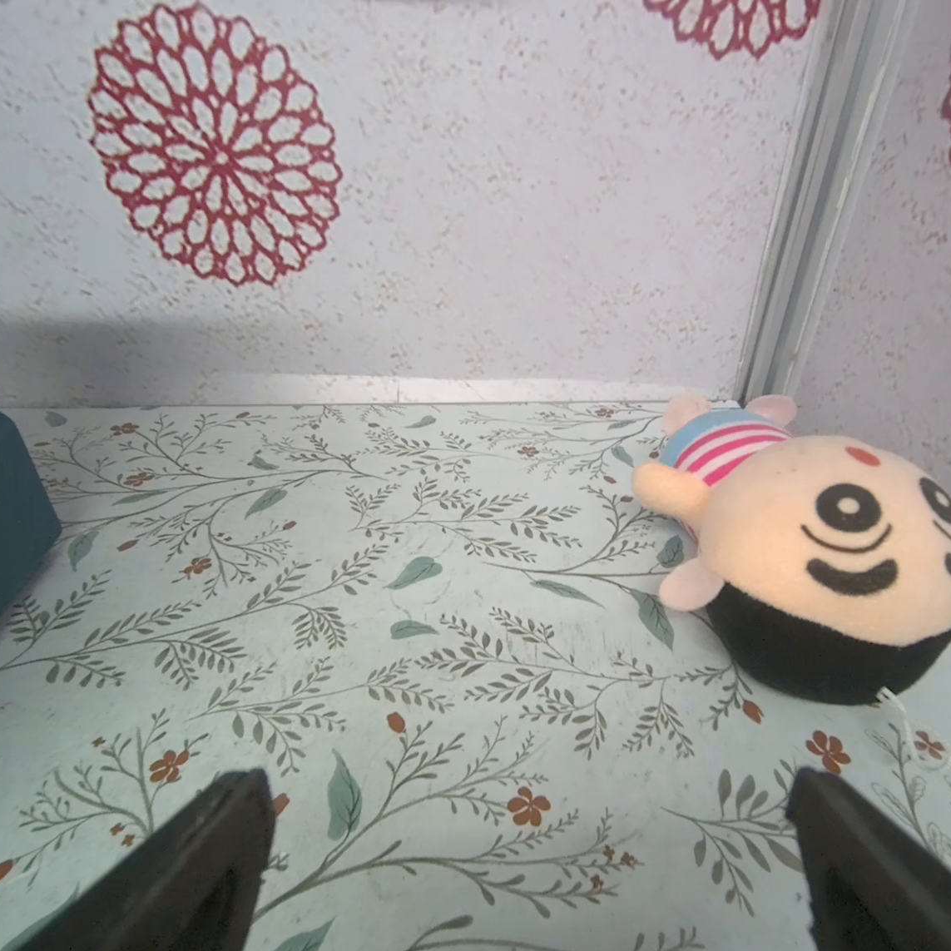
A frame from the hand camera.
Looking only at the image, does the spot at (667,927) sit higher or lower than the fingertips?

The spot at (667,927) is lower in the image.

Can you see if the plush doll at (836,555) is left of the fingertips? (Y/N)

N

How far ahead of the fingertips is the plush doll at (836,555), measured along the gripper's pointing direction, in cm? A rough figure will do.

Estimated 12 cm.

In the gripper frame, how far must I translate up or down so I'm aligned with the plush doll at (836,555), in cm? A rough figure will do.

Go 3 cm down.

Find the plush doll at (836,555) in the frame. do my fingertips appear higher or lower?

In the frame, the fingertips appear lower than the plush doll at (836,555).

